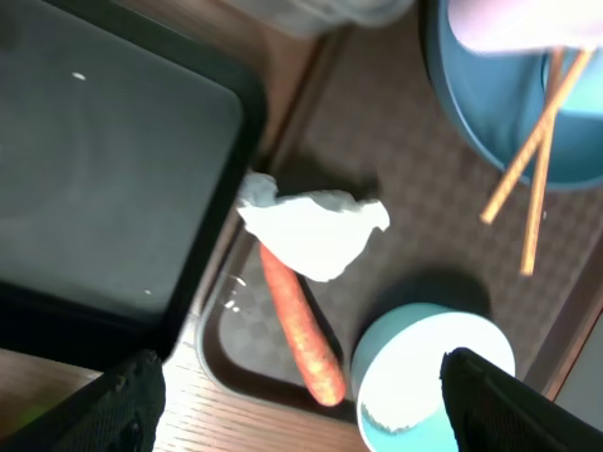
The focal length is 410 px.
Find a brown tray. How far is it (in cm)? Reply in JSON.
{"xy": [369, 127], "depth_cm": 27.6}
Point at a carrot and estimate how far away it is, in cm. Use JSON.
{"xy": [317, 363], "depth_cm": 27.4}
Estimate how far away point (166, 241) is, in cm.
25.9
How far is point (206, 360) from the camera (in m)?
0.268
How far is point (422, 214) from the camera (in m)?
0.299
